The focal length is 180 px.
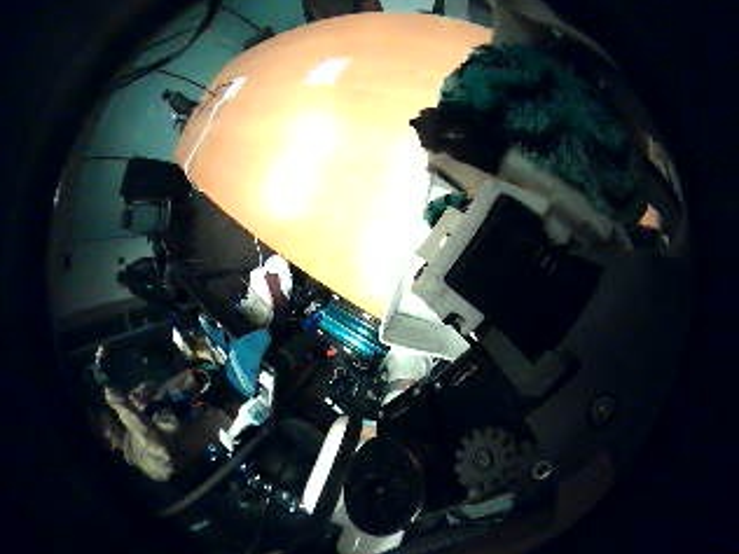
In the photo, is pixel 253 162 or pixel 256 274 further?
pixel 256 274

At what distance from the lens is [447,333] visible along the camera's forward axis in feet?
1.242

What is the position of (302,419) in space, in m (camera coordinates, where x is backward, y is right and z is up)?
(-1.038, -0.491, -1.076)

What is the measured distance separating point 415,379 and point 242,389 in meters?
0.622

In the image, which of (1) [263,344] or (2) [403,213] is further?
(1) [263,344]

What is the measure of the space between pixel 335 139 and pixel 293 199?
22.6 cm

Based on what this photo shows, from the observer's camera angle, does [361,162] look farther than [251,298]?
No

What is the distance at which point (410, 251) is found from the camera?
267 millimetres

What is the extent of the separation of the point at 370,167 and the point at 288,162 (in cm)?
28.9

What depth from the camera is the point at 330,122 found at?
0.418m

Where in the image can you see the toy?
(548, 106)

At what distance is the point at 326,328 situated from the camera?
55.8cm

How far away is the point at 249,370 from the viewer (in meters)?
0.472

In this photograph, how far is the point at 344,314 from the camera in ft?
1.760

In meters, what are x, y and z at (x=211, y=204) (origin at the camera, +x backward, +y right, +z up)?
(-1.809, -2.247, 1.014)

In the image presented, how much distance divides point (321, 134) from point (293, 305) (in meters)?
1.066

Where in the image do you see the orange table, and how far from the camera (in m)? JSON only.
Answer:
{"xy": [314, 169], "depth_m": 0.456}

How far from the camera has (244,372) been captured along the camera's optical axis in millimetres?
481

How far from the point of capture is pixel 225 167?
1.862 feet
